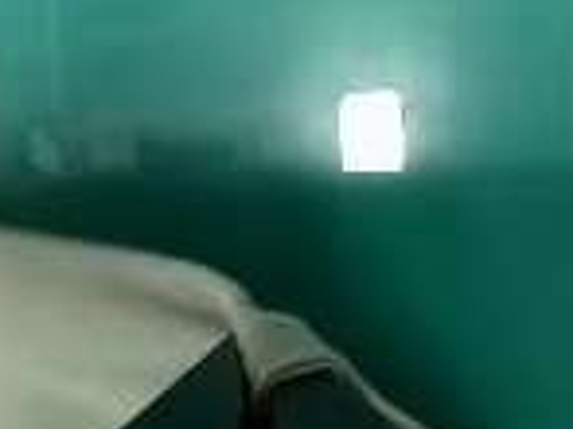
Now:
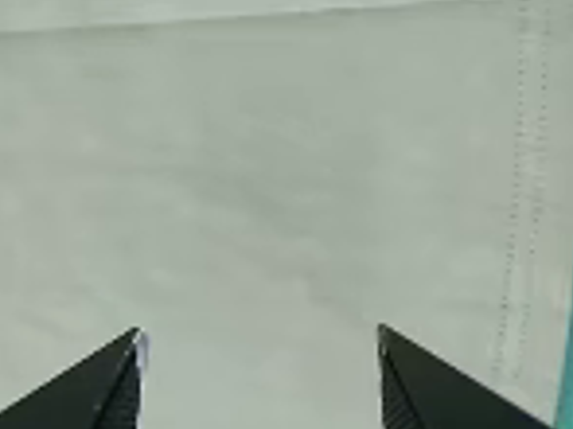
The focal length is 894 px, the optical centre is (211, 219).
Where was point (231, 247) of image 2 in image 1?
hidden
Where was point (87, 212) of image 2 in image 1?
hidden
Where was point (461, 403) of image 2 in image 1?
on the gripper
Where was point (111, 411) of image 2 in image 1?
on the gripper
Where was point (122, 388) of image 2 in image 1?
on the gripper
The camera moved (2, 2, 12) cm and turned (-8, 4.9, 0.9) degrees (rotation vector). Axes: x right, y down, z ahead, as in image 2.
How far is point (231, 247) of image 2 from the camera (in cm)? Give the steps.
Same point in image 1: hidden, so can't triangulate
Depth by eye ~ 31.9 cm
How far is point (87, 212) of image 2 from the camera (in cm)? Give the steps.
Same point in image 1: hidden, so can't triangulate
Depth by eye ~ 34.0 cm
